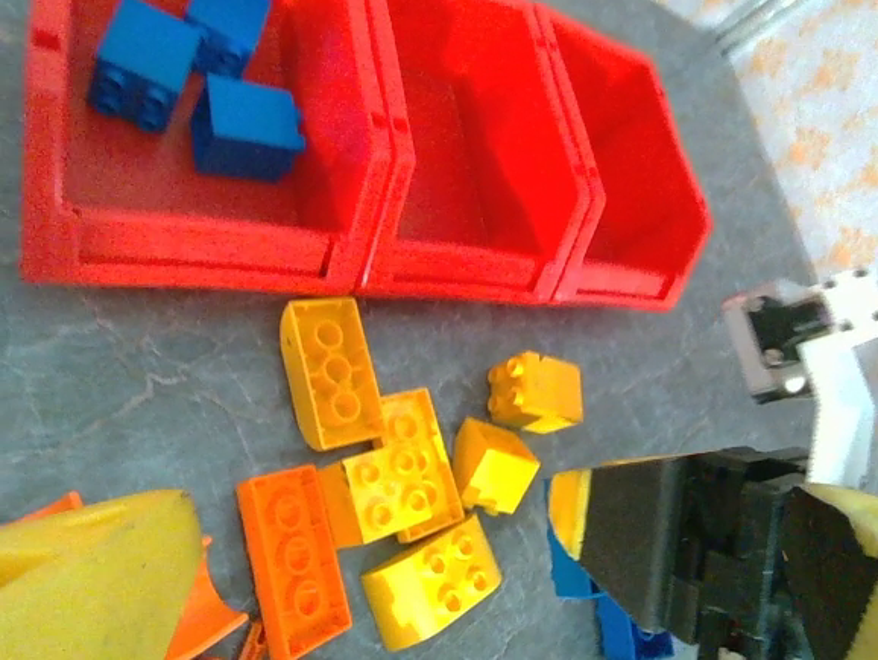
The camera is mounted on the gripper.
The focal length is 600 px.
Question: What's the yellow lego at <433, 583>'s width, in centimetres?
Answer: about 3.3 cm

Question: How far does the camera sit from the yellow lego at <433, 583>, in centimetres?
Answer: about 24.8 cm

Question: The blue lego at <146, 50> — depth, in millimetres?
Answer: about 245 mm

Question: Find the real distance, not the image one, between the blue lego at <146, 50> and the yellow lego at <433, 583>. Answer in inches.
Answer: about 9.9 in

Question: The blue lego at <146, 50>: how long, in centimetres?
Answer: about 4.9 cm

